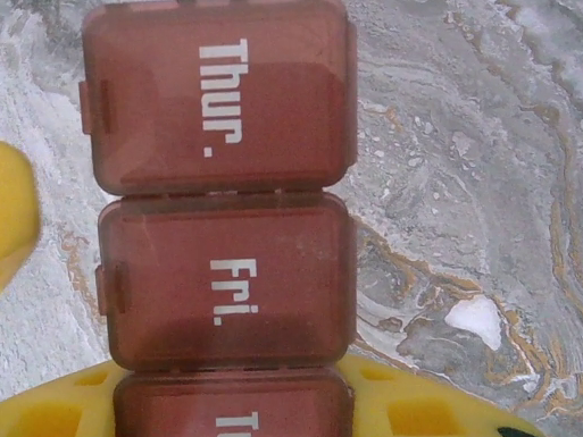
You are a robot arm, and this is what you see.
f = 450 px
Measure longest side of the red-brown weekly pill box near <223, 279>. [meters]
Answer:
0.040
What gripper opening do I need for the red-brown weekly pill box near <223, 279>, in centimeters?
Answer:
2.7
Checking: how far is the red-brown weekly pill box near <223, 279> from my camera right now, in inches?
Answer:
2.7
